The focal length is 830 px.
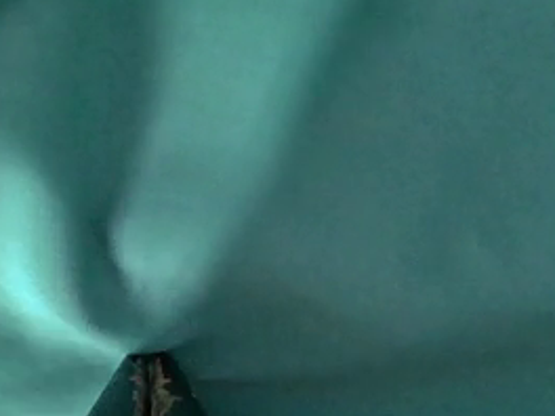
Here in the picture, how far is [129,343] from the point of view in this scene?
128 mm

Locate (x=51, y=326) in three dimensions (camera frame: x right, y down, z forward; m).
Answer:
(-0.037, 0.019, 0.132)

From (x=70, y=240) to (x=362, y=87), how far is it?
0.050m

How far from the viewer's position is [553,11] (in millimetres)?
100

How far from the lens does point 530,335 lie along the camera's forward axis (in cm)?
11.1

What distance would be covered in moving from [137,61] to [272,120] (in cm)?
2.1

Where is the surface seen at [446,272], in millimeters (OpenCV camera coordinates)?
(22, 9, 111)

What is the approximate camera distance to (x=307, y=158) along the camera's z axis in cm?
11.2

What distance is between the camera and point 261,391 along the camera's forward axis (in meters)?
0.126

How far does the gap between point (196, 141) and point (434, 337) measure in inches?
1.65

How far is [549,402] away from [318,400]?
3.2 centimetres

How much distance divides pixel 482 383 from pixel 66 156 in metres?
0.069

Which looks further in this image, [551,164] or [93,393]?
[93,393]

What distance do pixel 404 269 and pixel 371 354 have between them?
0.014 m

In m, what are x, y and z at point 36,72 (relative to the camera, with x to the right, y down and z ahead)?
(-0.036, -0.020, 0.122)

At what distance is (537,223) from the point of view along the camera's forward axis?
10.7 centimetres

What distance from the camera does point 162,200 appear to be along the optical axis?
11.9 cm

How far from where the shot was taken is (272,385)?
0.125 m

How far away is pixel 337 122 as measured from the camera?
0.362 ft
